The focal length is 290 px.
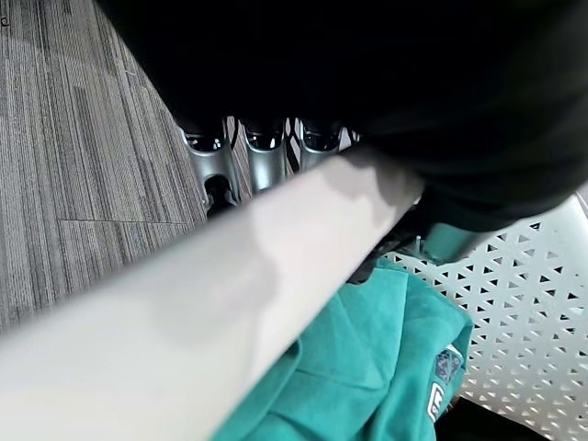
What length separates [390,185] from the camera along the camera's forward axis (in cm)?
7.8

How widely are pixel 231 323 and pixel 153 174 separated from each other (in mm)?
822

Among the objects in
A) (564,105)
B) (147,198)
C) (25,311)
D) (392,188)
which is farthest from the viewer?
(147,198)

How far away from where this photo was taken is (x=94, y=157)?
26.12 inches

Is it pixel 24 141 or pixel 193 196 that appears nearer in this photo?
pixel 24 141

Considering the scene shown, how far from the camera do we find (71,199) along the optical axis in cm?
59.5

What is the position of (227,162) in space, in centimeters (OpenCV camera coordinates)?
(-3.0, -3.1, 11.5)

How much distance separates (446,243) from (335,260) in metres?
0.047

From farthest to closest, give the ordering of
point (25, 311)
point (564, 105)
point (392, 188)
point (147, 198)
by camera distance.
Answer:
1. point (147, 198)
2. point (25, 311)
3. point (392, 188)
4. point (564, 105)

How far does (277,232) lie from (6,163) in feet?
2.439

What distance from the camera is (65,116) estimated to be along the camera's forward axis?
65.5 centimetres

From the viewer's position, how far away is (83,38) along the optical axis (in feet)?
2.513

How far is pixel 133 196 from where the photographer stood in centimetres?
69.5

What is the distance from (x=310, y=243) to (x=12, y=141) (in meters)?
0.779

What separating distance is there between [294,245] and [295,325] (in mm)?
17

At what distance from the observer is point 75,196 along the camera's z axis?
0.603 meters

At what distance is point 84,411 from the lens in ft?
0.140

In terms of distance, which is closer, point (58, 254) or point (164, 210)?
point (58, 254)

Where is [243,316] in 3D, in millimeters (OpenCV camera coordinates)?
(-11, 15, 55)

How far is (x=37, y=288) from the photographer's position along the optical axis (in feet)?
1.648

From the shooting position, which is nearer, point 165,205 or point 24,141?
point 24,141

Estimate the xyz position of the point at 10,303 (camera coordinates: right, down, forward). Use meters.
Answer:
(-0.480, 0.109, 0.469)
